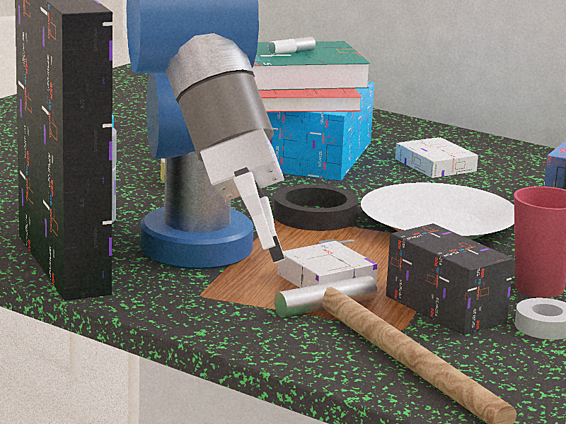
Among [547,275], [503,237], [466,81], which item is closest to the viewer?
[547,275]

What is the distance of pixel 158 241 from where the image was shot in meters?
1.674

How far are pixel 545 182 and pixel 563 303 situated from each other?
0.360 meters

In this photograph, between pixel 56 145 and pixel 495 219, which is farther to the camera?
pixel 495 219

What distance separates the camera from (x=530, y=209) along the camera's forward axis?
1.603 m

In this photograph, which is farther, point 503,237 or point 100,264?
point 503,237

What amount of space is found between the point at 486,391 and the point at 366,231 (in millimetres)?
480

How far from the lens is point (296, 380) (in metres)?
1.422

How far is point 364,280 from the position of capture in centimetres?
159.5

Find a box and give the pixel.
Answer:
[324,264]

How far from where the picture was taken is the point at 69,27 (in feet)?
4.863

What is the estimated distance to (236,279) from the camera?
1.651 metres

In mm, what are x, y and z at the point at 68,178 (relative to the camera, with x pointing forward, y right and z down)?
(1534, -217, -34)

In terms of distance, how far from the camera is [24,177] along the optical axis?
1.693 meters

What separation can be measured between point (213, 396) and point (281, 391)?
4.166 ft

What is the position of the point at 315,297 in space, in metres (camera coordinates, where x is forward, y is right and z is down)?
(1.562, 0.034, 0.088)

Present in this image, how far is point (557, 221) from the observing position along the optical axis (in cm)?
160.0

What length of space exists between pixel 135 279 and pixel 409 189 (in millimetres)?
428
